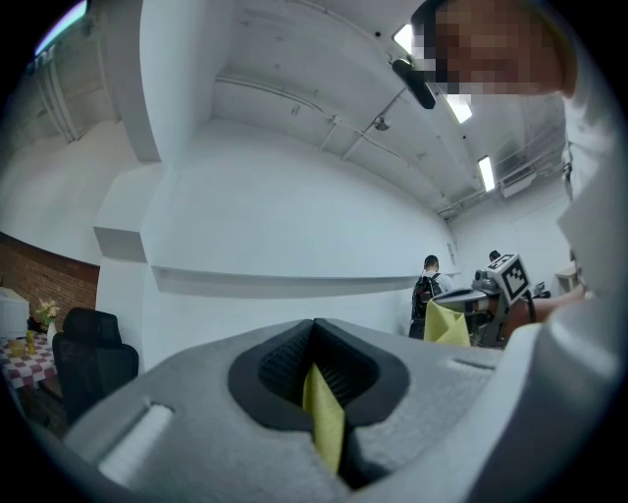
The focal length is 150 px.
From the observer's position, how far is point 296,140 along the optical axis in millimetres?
1506

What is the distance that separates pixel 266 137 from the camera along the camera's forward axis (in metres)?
1.32

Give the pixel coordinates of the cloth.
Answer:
[323, 419]

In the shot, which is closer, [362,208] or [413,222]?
[362,208]

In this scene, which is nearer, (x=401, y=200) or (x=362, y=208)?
(x=362, y=208)

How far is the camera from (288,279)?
3.746 feet

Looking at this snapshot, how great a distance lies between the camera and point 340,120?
4.051 feet

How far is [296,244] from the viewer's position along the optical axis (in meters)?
1.10

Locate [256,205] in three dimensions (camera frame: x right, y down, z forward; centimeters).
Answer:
(-42.7, -33.0, 104.5)

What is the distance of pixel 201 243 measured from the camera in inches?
31.35

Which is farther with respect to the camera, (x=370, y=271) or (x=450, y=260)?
(x=450, y=260)

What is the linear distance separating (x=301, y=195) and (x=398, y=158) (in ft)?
4.94

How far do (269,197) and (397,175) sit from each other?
2.15m

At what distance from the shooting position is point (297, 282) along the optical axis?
3.825ft

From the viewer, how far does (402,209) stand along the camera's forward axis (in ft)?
6.95

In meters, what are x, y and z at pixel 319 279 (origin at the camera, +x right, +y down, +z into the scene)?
(0.049, 0.255, 1.255)

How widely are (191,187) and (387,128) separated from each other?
6.055 ft

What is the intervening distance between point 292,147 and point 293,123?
0.30 meters
